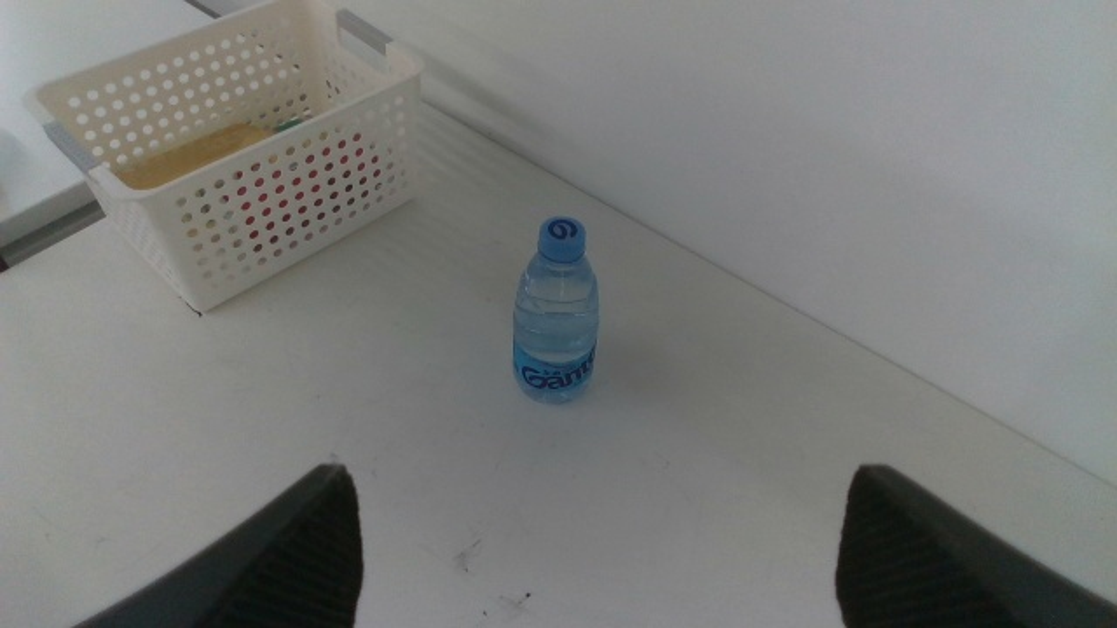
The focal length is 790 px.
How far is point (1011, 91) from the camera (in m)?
0.494
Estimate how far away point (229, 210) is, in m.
0.598
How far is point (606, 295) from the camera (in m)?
0.712
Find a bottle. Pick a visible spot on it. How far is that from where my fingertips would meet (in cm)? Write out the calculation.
Where the fingertips would meet: at (595, 531), depth ≈ 11.9 cm
Bottle: at (555, 293), depth ≈ 54.2 cm
Forward = object depth - fingertip depth = 54.2 - 11.9 = 42.3 cm
Right of the fingertips ≈ -0.1 cm
Down from the fingertips ≈ -4.9 cm
Straight-line distance = sqrt(forward^2 + right^2 + down^2) = sqrt(42.3^2 + (-0.1)^2 + (-4.9)^2) = 42.6 cm
